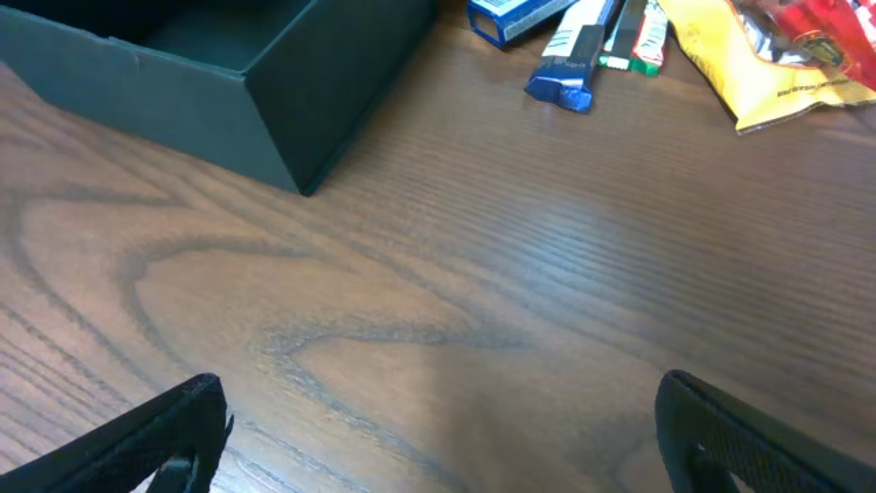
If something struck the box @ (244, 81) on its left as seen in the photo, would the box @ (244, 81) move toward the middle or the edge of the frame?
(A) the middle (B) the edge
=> A
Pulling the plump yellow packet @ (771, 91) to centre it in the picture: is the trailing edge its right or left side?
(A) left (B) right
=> B
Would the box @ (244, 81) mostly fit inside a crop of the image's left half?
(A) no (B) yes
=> B
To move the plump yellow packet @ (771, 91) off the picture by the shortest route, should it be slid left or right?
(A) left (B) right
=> B
